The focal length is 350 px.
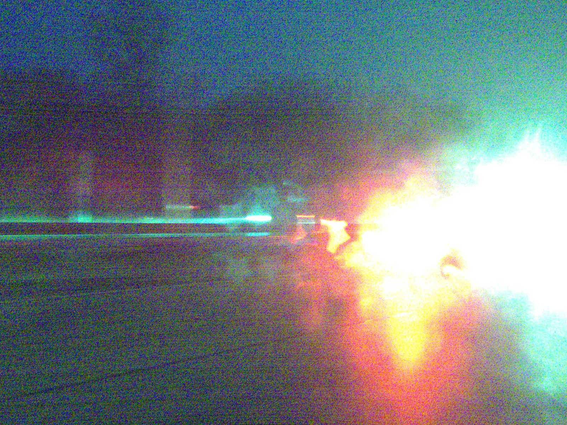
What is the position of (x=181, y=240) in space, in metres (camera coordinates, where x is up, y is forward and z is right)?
(-0.69, 8.73, -2.59)

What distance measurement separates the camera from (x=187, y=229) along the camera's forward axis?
1081cm

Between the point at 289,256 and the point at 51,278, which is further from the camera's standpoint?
the point at 289,256

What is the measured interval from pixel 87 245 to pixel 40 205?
18.0 metres

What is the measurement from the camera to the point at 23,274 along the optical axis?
266 inches

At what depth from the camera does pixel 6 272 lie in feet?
21.8

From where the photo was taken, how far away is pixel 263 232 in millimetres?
12068

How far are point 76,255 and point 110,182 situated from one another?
2034 centimetres

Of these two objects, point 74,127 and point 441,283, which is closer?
point 441,283

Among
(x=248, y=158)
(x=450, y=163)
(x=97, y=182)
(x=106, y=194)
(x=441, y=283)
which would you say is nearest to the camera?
(x=441, y=283)

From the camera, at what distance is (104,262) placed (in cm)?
762

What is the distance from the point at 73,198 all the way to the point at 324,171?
25.4 meters

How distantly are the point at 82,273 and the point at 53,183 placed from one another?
1893cm

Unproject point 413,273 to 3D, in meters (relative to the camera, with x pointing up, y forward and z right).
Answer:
(-1.34, 8.03, 2.93)

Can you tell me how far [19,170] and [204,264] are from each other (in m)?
20.1

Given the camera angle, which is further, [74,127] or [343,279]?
[74,127]

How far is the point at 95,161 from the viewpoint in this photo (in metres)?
26.7

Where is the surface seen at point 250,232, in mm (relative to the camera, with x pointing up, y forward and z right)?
(-562, 9900, -945)

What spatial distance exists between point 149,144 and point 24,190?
11335 mm

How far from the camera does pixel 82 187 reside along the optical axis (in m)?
23.4

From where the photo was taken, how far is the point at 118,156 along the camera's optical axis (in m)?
29.5

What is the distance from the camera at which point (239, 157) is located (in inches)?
1410

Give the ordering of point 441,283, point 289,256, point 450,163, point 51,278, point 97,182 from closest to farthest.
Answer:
point 51,278 → point 441,283 → point 289,256 → point 97,182 → point 450,163
